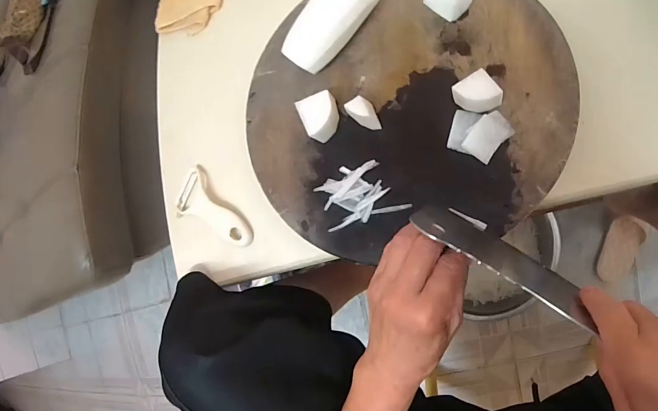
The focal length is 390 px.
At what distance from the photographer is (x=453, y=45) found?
30.6 centimetres

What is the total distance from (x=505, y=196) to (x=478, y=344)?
57.4 cm

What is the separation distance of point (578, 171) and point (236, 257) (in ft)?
1.193

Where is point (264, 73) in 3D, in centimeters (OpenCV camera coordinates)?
(-7.1, -13.7, 37.9)

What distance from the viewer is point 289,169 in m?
0.356

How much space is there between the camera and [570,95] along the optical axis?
0.264 meters

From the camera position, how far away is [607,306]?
6.94 inches

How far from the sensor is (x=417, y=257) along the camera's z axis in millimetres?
257

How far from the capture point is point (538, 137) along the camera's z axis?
27.3 centimetres

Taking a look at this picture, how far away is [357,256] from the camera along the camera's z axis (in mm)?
323

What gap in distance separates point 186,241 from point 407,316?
0.311 m

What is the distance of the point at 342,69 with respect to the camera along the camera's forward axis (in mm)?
344

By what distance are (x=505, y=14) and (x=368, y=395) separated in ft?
1.153

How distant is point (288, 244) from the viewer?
15.63 inches

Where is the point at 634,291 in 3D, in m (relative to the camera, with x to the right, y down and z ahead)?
(0.644, 0.166, 0.611)

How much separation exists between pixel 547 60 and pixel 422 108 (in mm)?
119

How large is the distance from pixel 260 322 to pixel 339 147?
6.65 inches

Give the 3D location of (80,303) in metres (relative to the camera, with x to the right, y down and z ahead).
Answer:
(-1.107, 0.360, 1.376)
